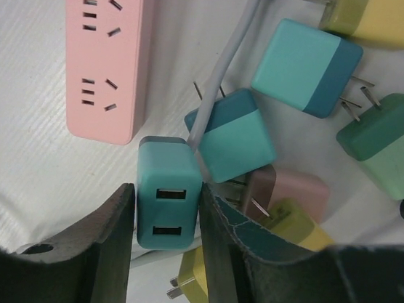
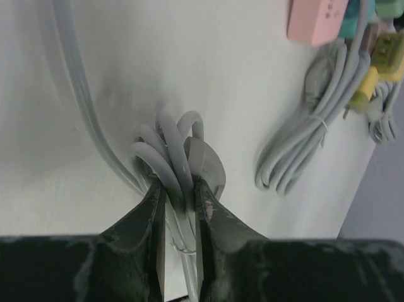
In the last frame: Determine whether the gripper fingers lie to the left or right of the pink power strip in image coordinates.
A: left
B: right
A
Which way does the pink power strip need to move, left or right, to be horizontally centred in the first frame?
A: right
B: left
A
